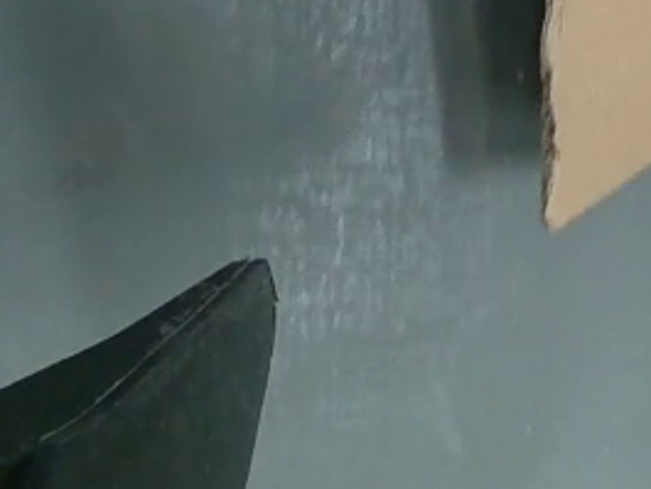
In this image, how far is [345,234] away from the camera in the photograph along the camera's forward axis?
0.642 feet

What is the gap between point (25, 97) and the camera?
164 mm

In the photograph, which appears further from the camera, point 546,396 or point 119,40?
point 546,396

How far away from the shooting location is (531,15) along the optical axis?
0.197m

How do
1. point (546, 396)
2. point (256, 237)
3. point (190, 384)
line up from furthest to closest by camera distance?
point (546, 396)
point (256, 237)
point (190, 384)

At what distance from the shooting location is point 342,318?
202 mm

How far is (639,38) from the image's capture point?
19.6cm

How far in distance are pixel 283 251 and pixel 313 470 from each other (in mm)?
50

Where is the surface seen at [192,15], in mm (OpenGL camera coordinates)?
(-23, 40, -170)

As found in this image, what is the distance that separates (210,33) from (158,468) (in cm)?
8.9

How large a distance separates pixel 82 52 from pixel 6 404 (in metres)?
0.082

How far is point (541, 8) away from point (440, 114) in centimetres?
3.2

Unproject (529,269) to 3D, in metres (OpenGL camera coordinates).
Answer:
(0.047, -0.006, -0.217)

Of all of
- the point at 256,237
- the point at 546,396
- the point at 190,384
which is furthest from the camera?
the point at 546,396

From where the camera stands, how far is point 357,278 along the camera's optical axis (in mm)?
200

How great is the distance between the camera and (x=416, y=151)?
0.643 feet

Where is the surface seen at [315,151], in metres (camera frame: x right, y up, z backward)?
(-0.002, 0.018, -0.187)

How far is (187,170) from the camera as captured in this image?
0.586 feet

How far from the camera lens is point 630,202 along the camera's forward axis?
0.733 ft

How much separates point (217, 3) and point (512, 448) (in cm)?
12.7

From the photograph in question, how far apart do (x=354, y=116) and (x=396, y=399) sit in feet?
0.213

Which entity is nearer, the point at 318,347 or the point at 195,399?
the point at 195,399
